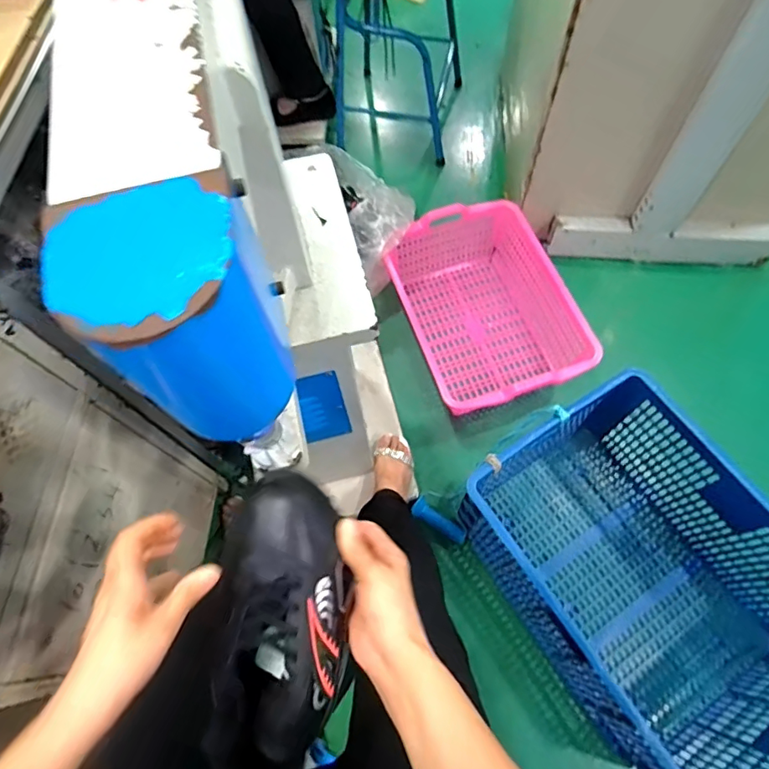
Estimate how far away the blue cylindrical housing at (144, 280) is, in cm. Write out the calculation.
Endpoints: (189, 178), (191, 431)
Actual size: about 14.7 cm
Size in pixels = sqrt((191 - 189)^2 + (431 - 178)^2) = 253 px
Focal length: about 510 px
Distance from the camera = focal length * actual size / size in pixels = 510 * 14.7 / 253 = 29.6 cm
